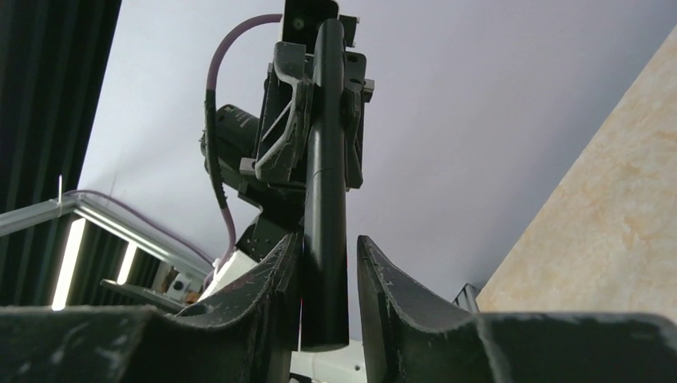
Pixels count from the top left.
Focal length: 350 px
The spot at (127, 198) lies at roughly 83 cm from the camera.
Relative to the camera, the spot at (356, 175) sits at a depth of 20 cm.
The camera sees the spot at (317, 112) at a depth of 15 cm.
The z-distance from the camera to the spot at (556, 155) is 63 cm.
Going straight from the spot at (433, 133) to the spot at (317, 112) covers 55 cm.
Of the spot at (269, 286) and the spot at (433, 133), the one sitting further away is the spot at (433, 133).
